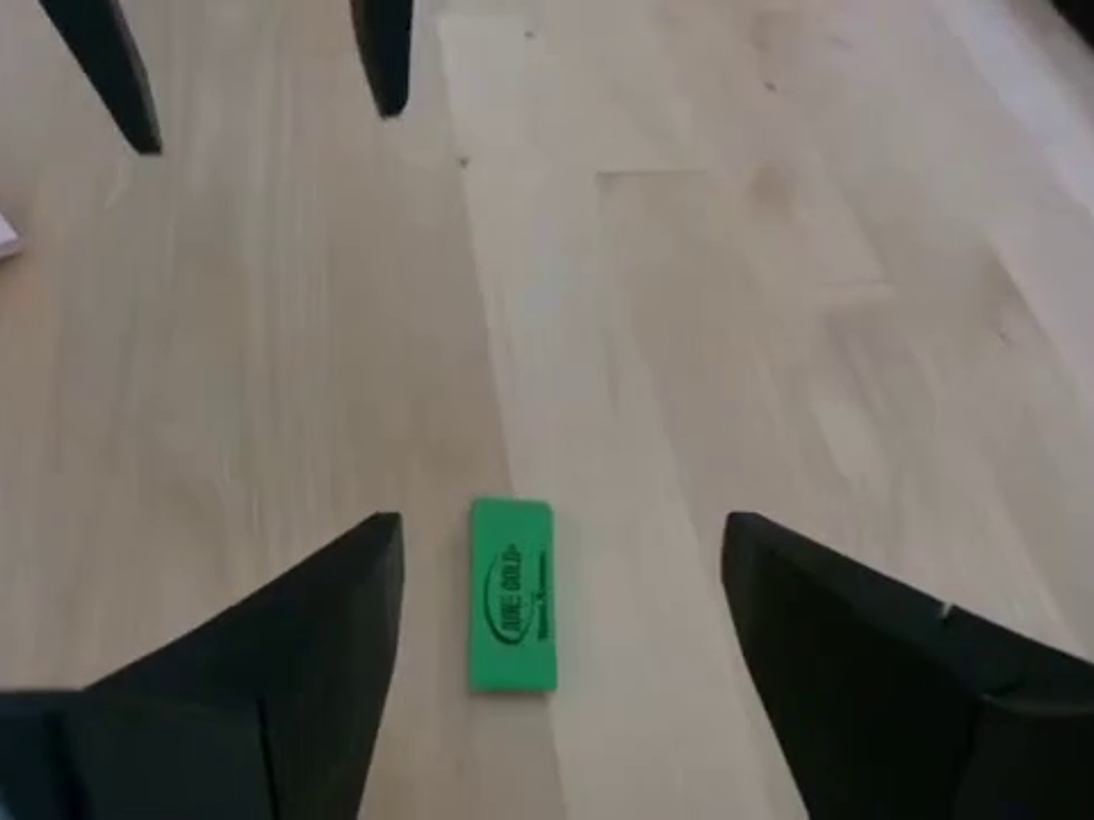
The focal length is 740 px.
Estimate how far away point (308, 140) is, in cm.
26.2
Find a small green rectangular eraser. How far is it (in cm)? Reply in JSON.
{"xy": [516, 650], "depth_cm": 17.0}
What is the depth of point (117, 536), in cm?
18.2
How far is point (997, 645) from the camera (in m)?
0.065
